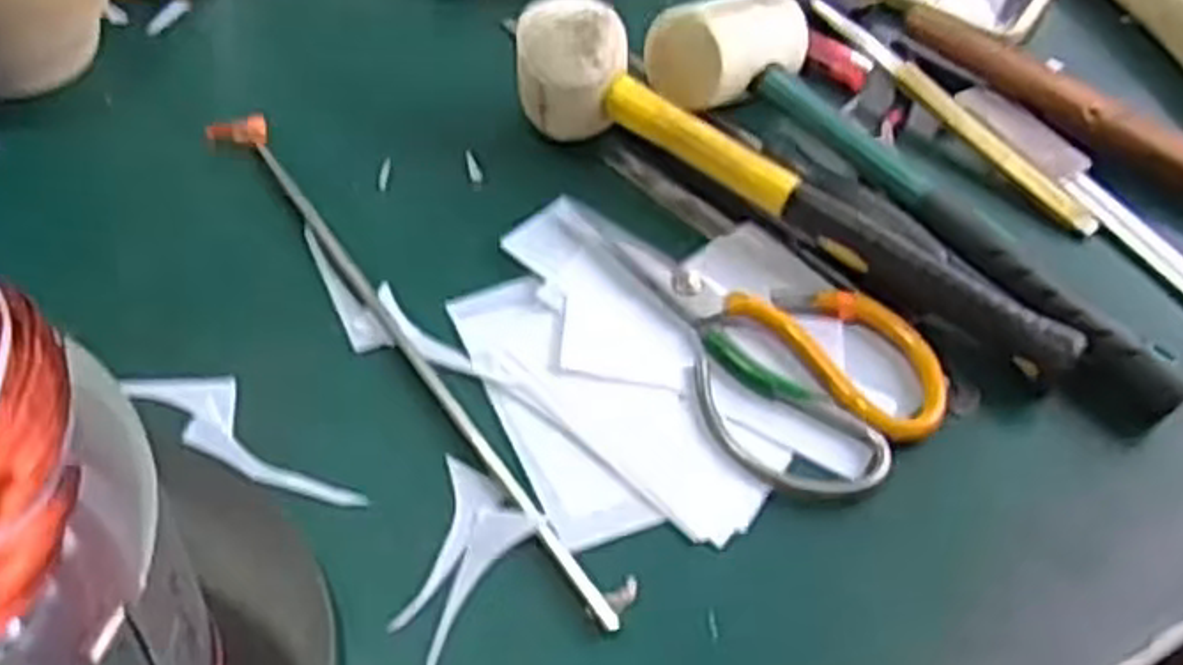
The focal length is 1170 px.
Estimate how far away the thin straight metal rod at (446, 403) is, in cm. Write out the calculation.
Edges: (250, 137), (618, 630)
Actual size ≈ 25.4 cm
Apparent size = sqrt((618 - 250)^2 + (630 - 137)^2) = 615 px
Distance = focal length * actual size / apparent size = 1170 * 25.4 / 615 = 48.3 cm
